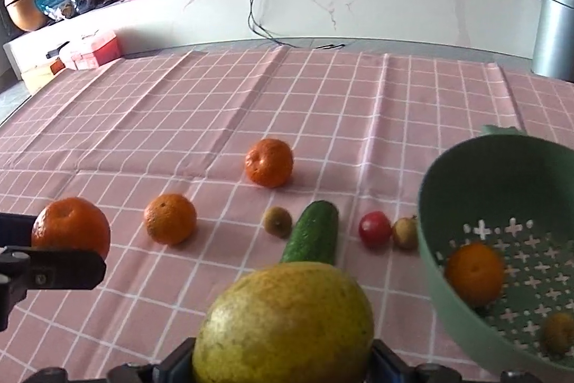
If x-coordinates increased from the right edge toward the left edge, would the red tomato at column 374, row 228 have a higher x-coordinate than the small brown fruit at column 277, row 221?
No
Claim one: the cucumber sits left of the orange at column 68, row 224. Claim two: the cucumber sits right of the orange at column 68, row 224. Which claim is false, the second claim or the first claim?
The first claim
Tap the orange at column 68, row 224 on its right side, camera view. Does the orange at column 68, row 224 end up farther or closer, relative to the cucumber?
Farther
To make the orange at column 68, row 224 as far from the camera as the small brown fruit at column 277, row 221, which way would the orange at column 68, row 224 need to move, toward the camera or away from the camera?
Away from the camera
